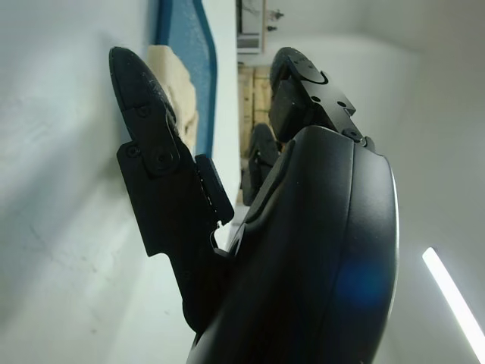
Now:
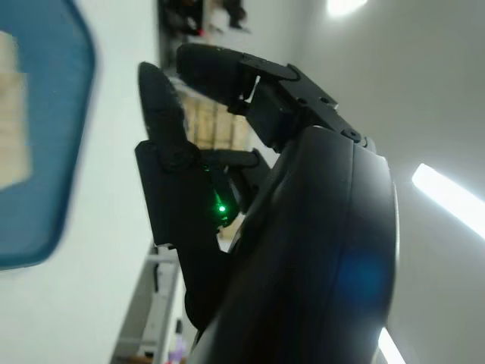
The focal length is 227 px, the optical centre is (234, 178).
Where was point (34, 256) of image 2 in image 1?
hidden
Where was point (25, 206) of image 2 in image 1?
hidden
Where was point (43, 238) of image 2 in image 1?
hidden
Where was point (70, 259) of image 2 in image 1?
hidden
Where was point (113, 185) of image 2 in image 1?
[219, 161]
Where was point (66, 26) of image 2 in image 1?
[202, 47]
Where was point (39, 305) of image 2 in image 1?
hidden
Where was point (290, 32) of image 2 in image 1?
out of view
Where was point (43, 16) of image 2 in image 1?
[195, 45]
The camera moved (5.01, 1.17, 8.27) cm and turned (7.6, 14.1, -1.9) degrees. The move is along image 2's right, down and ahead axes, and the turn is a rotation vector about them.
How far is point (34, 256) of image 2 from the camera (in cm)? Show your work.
Same point in image 1: hidden, so can't triangulate
Depth ≈ 19.2 cm
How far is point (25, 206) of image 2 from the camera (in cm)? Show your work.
Same point in image 1: hidden, so can't triangulate
Depth ≈ 18.5 cm
